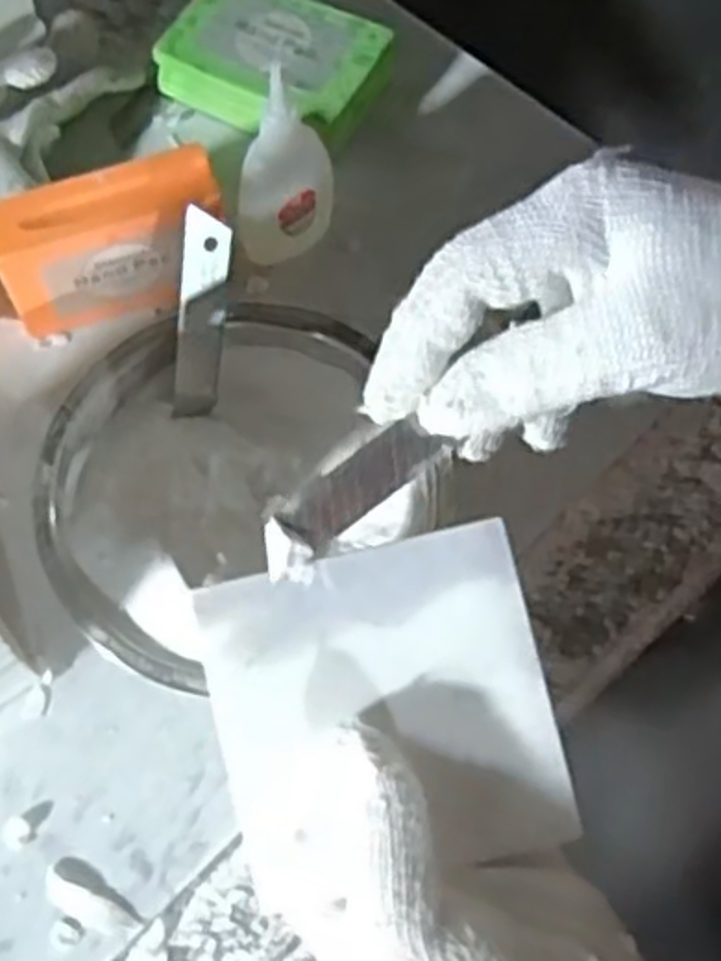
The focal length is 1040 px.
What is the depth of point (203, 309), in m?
0.387
